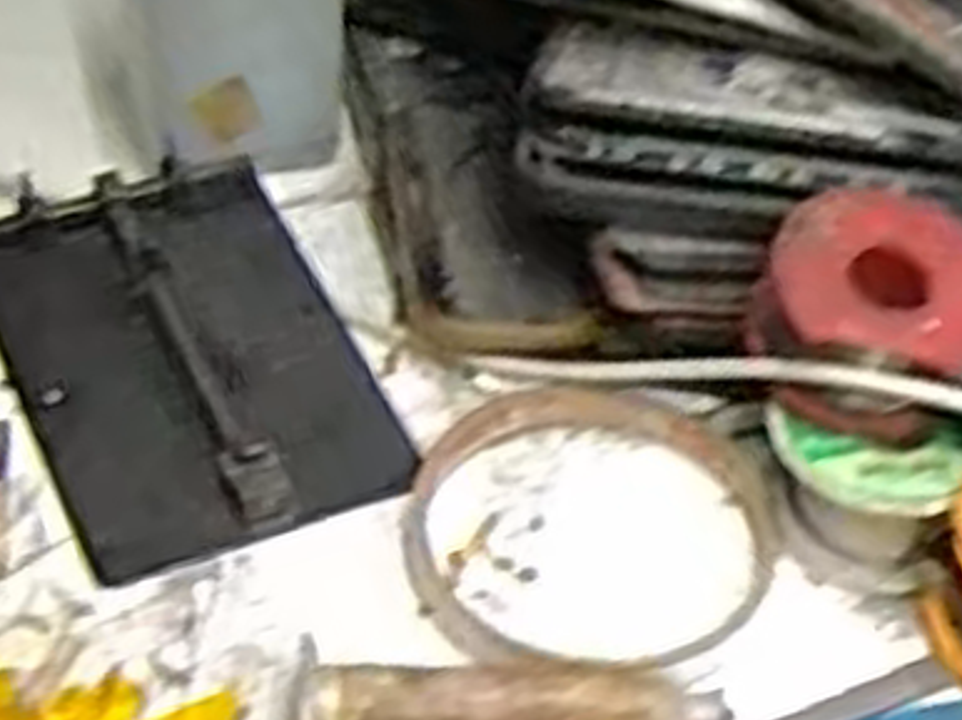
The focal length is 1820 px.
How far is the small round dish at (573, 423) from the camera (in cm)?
41.3
